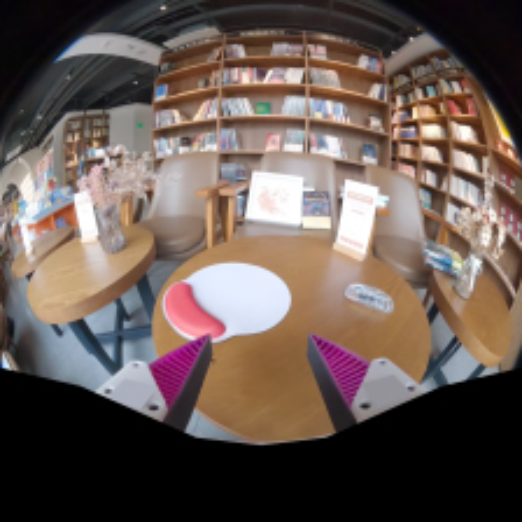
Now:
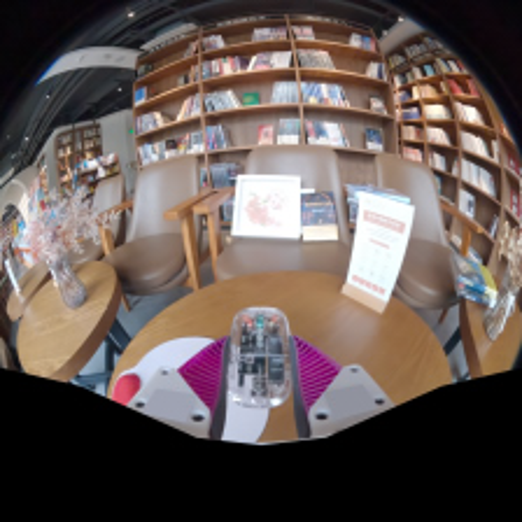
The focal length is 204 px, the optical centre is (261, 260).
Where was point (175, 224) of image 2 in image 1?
[193, 208]
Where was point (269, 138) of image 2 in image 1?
[275, 145]
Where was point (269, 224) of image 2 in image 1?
[275, 213]
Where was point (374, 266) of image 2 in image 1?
[354, 228]
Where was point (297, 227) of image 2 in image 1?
[298, 216]
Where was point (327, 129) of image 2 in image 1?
[328, 142]
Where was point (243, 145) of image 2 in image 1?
[252, 149]
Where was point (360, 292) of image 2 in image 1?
[345, 248]
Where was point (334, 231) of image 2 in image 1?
[328, 222]
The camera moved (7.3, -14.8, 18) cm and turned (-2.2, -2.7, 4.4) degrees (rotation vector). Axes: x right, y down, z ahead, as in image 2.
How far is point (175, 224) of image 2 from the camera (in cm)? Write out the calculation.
Same point in image 1: (193, 208)
Lens distortion: too large to triangulate
Depth by eye ≈ 103.8 cm
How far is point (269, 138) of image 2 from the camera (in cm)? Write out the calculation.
Same point in image 1: (275, 145)
Lens distortion: too large to triangulate
Depth by eye ≈ 174.5 cm
